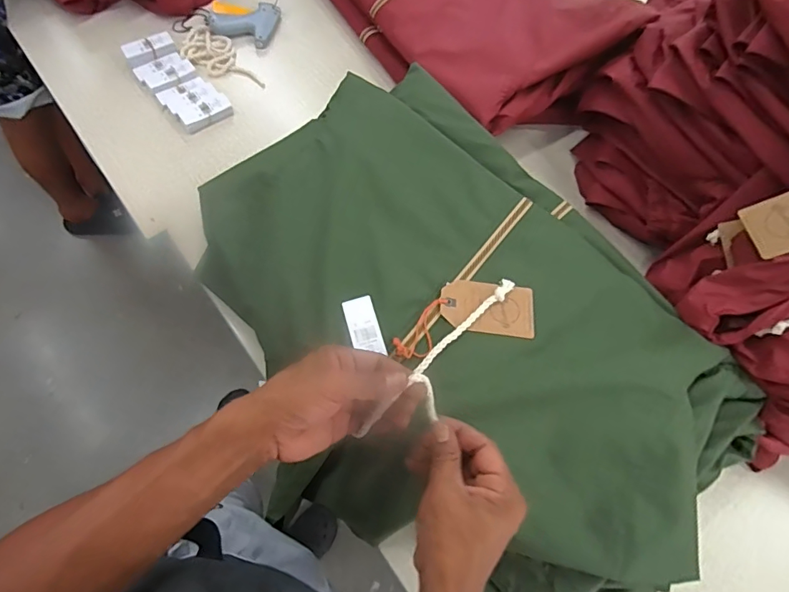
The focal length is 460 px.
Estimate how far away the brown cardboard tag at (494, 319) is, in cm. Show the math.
Edge pixels: (440, 306), (534, 318)
Real size ≈ 10.3 cm
Size in the image = √((534 − 440)² + (318 − 306)²) = 95 px
Depth = focal length × real size ÷ size in the image = 460 × 10.3 ÷ 95 = 49.9 cm
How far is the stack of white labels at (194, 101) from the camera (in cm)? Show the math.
Edge pixels: (155, 94), (232, 113)
Real size ≈ 12.9 cm
Size in the image = √((232 − 155)² + (113 − 94)²) = 79 px
Depth = focal length × real size ÷ size in the image = 460 × 12.9 ÷ 79 = 75.1 cm
